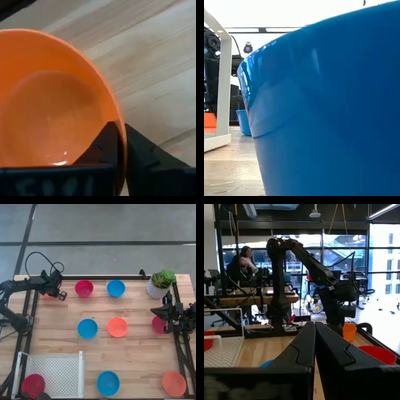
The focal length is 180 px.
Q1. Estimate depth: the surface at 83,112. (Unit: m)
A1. 0.135

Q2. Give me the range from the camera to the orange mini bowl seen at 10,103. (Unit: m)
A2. 0.139

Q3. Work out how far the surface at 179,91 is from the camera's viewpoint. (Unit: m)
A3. 0.124

